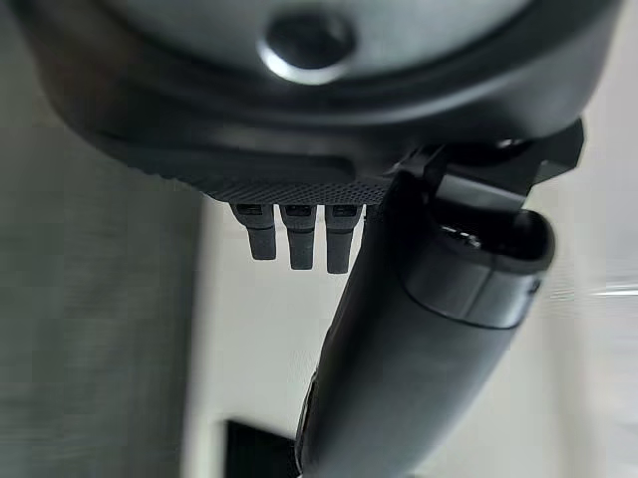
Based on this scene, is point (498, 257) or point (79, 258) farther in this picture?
point (79, 258)

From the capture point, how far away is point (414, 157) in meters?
0.062

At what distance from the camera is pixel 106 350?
581mm

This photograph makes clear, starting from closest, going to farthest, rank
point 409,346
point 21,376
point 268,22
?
point 268,22 → point 409,346 → point 21,376

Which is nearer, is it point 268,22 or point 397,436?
point 268,22

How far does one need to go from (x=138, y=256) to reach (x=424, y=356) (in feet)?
2.335

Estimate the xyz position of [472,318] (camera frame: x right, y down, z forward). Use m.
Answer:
(0.028, 0.013, 0.062)

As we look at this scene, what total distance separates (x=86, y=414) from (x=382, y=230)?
2.421 feet

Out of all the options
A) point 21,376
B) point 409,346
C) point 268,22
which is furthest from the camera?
point 21,376

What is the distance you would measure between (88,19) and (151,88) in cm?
1.1

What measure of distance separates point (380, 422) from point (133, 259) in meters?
0.694

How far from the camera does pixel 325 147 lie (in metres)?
0.062

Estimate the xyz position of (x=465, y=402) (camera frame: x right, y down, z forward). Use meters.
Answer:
(0.033, 0.038, 0.076)

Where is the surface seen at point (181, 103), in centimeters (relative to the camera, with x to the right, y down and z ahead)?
(-2.7, -2.7, 5.4)

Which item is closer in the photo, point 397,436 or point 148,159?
point 148,159

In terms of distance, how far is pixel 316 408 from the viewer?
97 mm

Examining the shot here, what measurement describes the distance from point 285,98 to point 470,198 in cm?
3.9

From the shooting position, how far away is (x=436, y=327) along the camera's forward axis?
0.065 meters

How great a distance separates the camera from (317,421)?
9.7 centimetres

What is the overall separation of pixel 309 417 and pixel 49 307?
638 millimetres

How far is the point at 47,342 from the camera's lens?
513 millimetres

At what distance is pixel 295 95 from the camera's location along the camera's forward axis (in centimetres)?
5.4

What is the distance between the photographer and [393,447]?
0.088m
